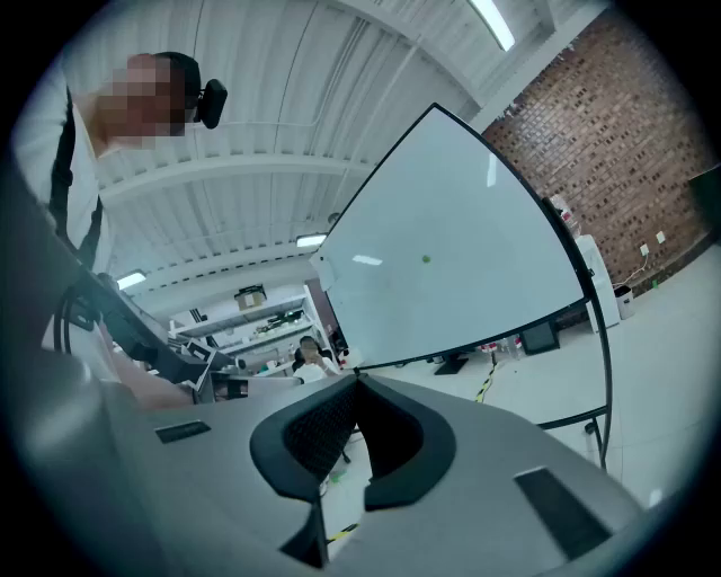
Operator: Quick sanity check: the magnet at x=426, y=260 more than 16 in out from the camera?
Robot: Yes
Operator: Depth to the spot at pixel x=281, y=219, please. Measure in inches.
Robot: 93.4 in
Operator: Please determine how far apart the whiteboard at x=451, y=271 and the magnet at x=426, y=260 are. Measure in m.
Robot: 0.114 m
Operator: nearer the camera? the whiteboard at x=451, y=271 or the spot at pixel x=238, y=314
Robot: The whiteboard at x=451, y=271
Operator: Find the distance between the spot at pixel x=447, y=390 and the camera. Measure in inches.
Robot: 69.6 in
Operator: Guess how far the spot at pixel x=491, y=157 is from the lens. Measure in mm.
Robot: 415 mm
